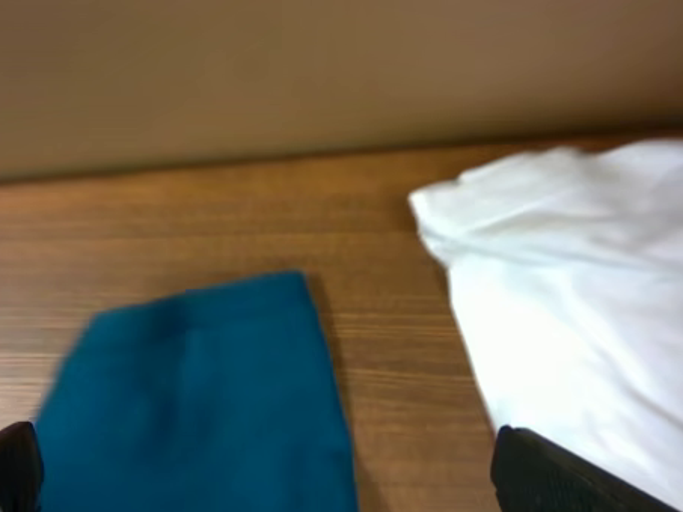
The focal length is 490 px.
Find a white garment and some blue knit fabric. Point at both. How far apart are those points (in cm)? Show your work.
White garment: pixel (599, 247), depth ≈ 22.5 cm
Blue knit fabric: pixel (193, 434), depth ≈ 23.2 cm
Difference across the image ≈ 20.9 cm
Depth difference = 23.2 − 22.5 = 0.7 cm
Straight-line distance = √(difference across the image² + depth difference²) = √(20.9² + 0.7²) = 20.9 cm
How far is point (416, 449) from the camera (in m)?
0.222
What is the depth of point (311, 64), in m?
0.210
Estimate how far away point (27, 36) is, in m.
0.188
